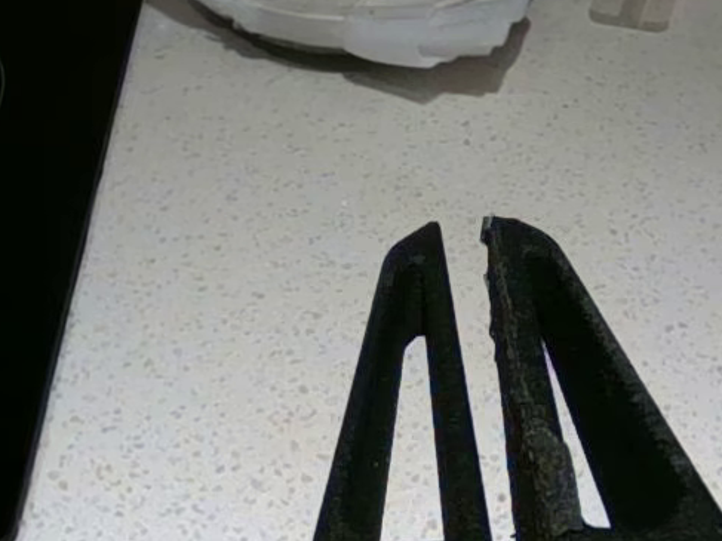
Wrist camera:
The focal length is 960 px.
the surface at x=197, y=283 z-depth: 0.43 m
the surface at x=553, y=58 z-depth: 0.52 m
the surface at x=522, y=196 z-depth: 0.45 m
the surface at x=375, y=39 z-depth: 0.49 m
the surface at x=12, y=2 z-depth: 0.58 m
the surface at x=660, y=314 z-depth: 0.40 m
